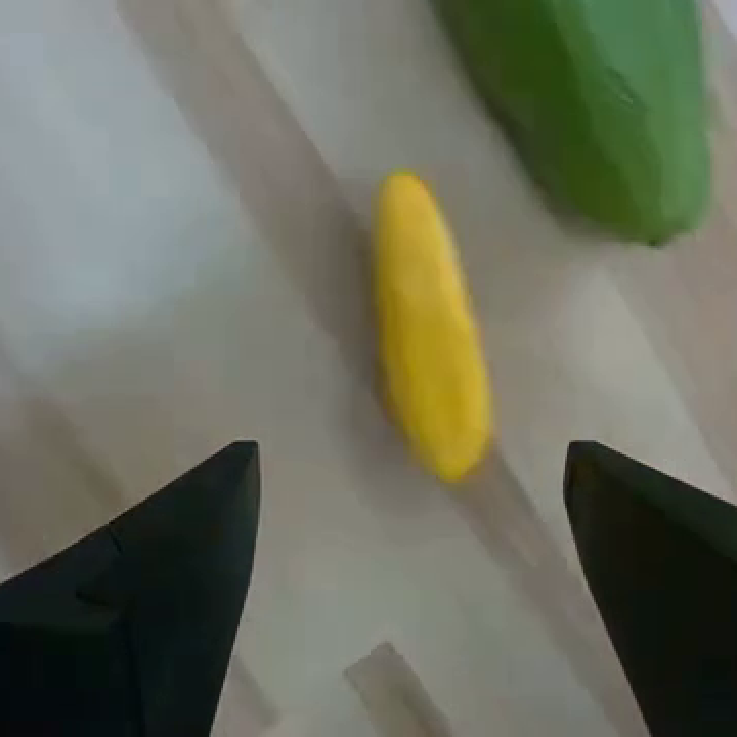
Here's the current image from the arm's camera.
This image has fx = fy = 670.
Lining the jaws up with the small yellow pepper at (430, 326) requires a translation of 2 millimetres to the right and 16 millimetres up.
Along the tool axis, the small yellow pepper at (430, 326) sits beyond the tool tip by 31 millimetres.
